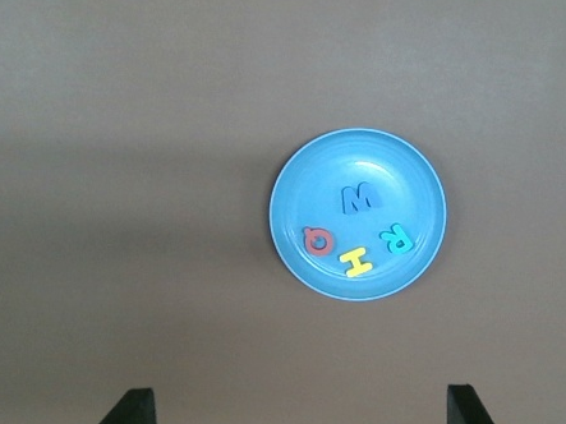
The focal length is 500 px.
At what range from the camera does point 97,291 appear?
62.0 cm

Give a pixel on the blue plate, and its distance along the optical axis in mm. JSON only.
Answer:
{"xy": [357, 215], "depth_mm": 563}

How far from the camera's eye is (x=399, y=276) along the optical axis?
561mm

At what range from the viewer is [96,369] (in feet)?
2.10

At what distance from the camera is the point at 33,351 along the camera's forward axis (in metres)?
0.65

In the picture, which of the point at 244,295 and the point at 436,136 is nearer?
the point at 436,136

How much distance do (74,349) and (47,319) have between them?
4.8 cm

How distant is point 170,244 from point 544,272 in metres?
0.45

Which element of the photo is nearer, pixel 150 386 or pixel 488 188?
pixel 488 188

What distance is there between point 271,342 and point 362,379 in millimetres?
122

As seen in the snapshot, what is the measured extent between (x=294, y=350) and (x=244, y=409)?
0.10 metres

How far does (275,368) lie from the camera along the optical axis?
0.62 meters

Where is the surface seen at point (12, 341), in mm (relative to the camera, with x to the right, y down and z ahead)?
(-333, 161, 645)

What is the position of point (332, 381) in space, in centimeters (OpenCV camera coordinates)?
(6.3, 21.1, 61.3)

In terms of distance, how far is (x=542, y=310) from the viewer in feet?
1.86

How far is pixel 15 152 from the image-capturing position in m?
0.60

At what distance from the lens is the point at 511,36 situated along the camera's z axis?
51.3cm

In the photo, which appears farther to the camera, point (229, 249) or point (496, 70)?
point (229, 249)
